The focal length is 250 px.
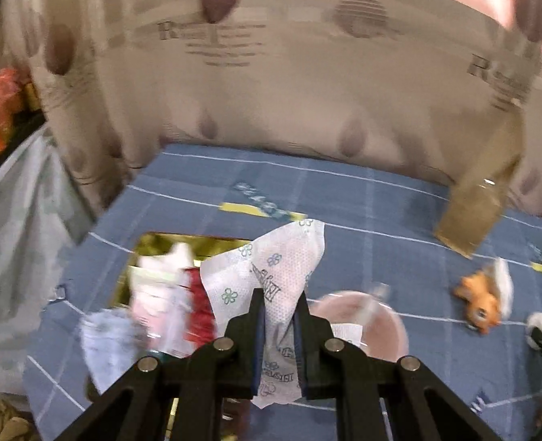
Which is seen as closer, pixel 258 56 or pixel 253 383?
pixel 253 383

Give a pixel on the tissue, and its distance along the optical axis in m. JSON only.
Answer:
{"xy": [278, 270], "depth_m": 0.121}

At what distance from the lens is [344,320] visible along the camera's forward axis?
0.219 m

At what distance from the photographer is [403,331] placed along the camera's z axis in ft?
0.589

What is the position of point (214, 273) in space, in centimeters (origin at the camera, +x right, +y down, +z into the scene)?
(-3.1, 2.8, 13.0)

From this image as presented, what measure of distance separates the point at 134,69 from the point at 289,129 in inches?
14.01

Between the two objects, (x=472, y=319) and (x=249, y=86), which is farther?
(x=249, y=86)

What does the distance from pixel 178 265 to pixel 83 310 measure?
18.6cm

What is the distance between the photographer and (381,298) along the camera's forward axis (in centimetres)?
28.0

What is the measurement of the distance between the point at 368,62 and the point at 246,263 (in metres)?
0.369

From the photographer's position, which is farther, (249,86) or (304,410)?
(249,86)

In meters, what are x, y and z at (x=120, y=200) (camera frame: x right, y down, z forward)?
(-0.287, -0.040, 0.410)

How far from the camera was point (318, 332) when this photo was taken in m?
0.083

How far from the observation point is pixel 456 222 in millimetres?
296

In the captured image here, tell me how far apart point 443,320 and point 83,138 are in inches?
32.03

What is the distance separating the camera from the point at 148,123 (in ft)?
1.667

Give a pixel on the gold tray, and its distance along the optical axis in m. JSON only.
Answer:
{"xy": [153, 243], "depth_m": 0.311}

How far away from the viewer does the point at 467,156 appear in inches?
14.00

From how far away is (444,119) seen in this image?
33.1cm
